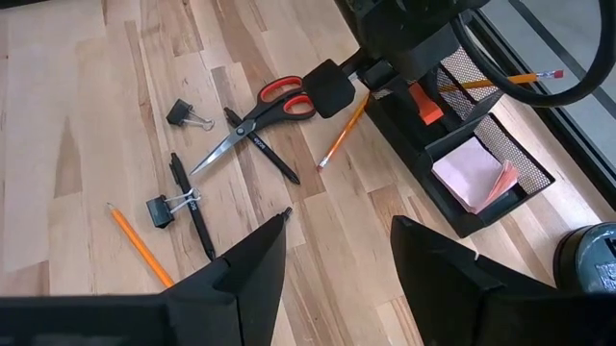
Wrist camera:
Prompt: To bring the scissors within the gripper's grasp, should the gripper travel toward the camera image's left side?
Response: yes

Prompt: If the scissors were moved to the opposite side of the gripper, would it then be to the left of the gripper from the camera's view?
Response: no

